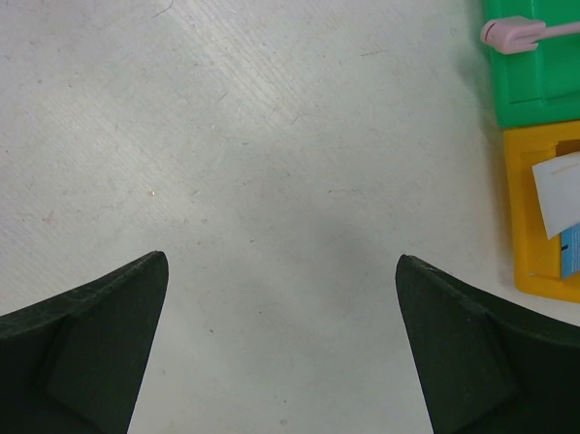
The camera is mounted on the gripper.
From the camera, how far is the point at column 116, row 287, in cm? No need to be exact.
11 cm
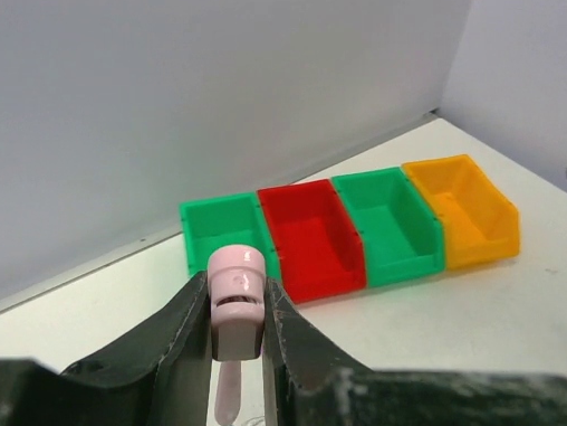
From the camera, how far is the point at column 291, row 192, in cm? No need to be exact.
69 cm
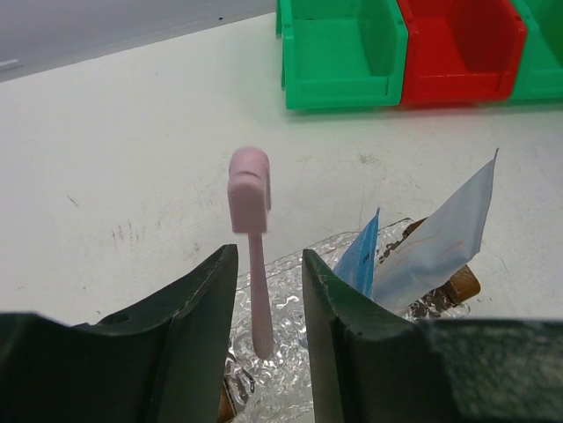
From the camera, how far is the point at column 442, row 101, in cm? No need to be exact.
37 cm
